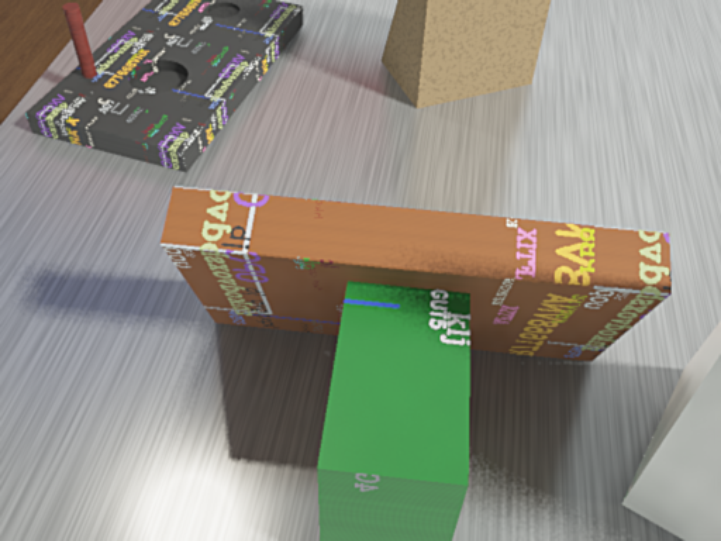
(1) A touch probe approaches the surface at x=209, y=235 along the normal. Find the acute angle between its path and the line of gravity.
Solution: 22 degrees.
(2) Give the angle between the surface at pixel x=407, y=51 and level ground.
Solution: 90 degrees.
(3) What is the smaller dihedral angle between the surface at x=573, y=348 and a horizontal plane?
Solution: 68 degrees.
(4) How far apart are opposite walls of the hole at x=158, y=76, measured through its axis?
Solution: 3.4 cm.
